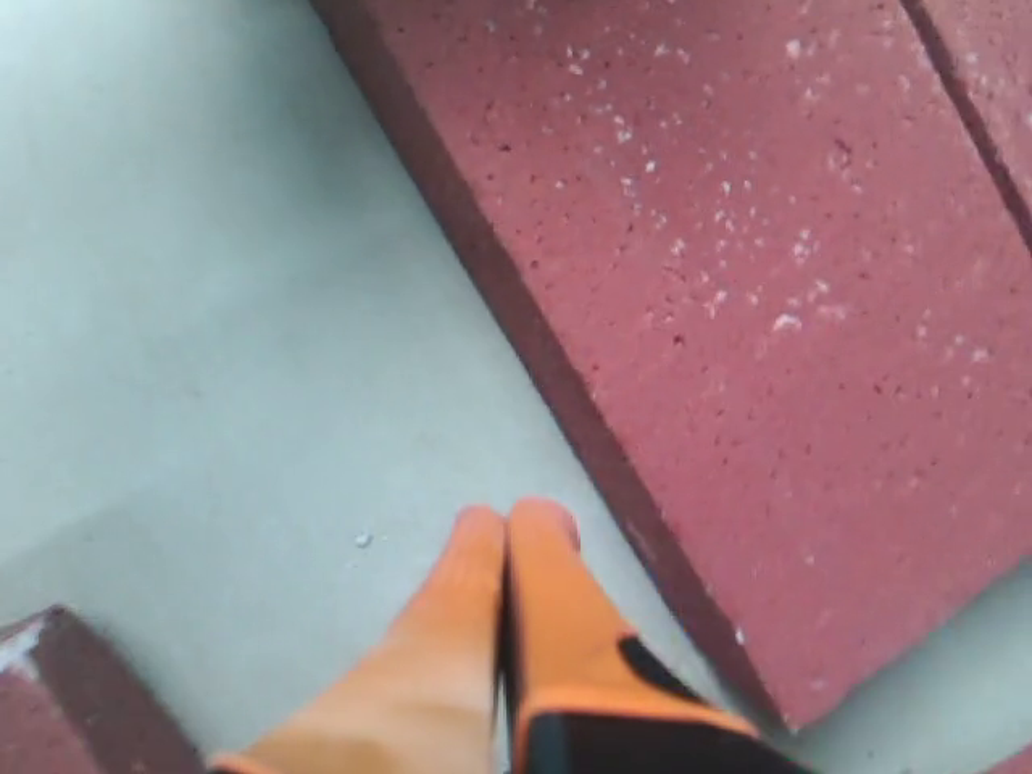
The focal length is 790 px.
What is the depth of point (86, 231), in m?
0.199
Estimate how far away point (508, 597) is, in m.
0.096
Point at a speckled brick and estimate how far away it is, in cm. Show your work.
Position in the image: (736, 237)
Edge pixels: (533, 378), (963, 126)
Size in the image = sqrt((963 - 533)^2 + (378 - 126)^2) = 498 px
True size: about 12.5 cm
Distance from the camera = focal length * true size / size in the image = 790 * 12.5 / 498 = 19.8 cm
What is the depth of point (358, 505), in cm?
21.0
